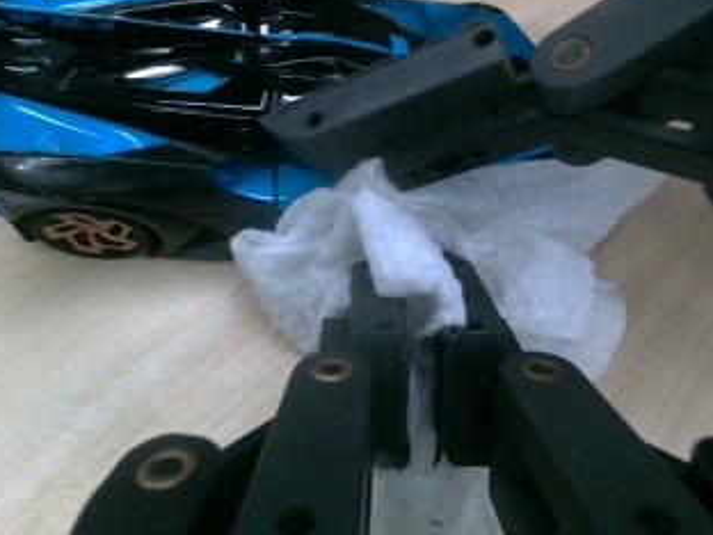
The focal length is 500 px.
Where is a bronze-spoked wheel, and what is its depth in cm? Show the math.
Pixel: (97, 234)
Endpoints: (33, 234), (151, 234)
Span in pixels = 151 - 33 = 118 px
True span ≈ 2.3 cm
Depth = focal length * true span / span in pixels = 500 * 2.3 / 118 = 9.7 cm
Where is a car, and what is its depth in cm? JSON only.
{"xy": [74, 104], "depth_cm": 9.0}
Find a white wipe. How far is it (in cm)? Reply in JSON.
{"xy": [519, 218], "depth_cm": 10.3}
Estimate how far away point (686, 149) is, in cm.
6.0
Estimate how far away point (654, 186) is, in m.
0.13
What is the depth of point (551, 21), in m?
0.18
